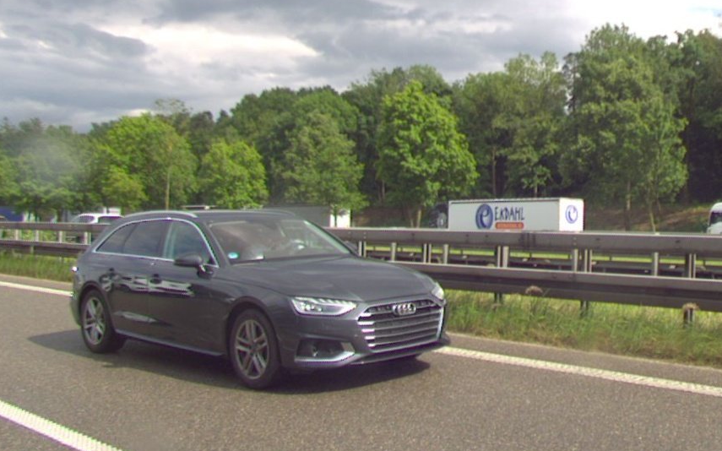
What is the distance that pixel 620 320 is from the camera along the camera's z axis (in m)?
8.82

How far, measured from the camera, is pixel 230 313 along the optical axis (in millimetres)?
7407

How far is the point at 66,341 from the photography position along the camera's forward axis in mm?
9545

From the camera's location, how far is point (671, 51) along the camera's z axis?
243 ft

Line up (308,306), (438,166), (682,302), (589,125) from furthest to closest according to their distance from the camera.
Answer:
(589,125), (438,166), (682,302), (308,306)

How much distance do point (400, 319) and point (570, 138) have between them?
62.2m

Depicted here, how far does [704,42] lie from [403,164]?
3840cm

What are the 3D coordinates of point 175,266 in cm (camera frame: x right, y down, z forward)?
(-163, 35, 808)

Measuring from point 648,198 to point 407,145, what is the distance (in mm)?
18542

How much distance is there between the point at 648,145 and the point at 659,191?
240 centimetres

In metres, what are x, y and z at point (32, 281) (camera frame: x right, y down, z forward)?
(-6.80, 1.14, 19.48)

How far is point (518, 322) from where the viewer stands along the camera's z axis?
30.5ft

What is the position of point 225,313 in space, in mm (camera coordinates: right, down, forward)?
(-1092, 714, 7423)

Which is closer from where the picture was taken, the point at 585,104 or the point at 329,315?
the point at 329,315

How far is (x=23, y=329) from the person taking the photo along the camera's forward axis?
459 inches

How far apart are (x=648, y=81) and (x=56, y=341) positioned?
199 feet

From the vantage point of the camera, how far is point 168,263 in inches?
314

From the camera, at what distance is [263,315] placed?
708cm

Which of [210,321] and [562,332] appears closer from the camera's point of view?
[210,321]

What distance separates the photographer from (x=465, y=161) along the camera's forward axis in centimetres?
5584

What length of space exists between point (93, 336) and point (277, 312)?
125 inches

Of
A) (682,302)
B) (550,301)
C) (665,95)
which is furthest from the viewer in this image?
(665,95)

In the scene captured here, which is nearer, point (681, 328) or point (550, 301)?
point (681, 328)
